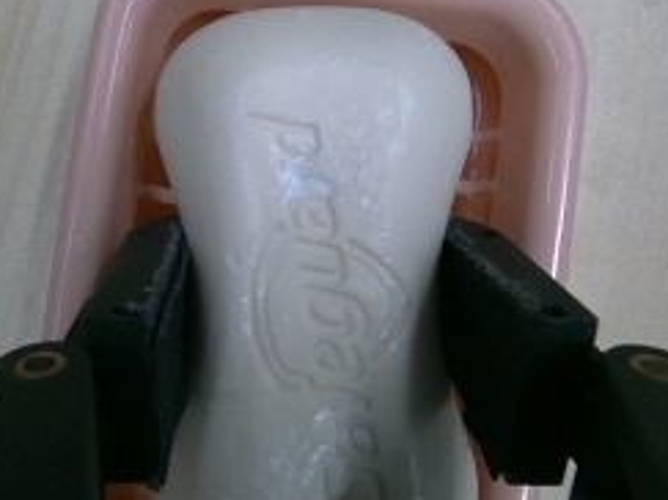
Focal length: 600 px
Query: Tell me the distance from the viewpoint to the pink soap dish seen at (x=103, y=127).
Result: around 0.097 m
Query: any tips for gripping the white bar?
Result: Squeeze it gently at its narrow waist and lift slowly, since it could be slippery.
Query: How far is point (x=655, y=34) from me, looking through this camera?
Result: around 0.141 m
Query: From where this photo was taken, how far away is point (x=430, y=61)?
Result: around 0.081 m
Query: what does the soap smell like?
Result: can't tell from a photo
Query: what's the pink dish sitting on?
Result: a pale, wood-look surface
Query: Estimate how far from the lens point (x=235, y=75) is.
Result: around 0.077 m
